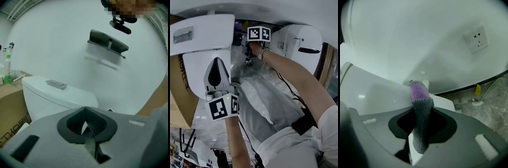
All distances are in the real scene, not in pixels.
**Question:** How far is it from the point at (x=77, y=87) over to the point at (x=67, y=105)?
**Answer:** 26.2 cm.

**Question:** Find the distance between the point at (x=94, y=73) and the camera.
**Answer:** 37.5 cm.

**Question:** Checking: how far is the point at (x=80, y=74) from my camera right now?
**Answer:** 37.8 cm.

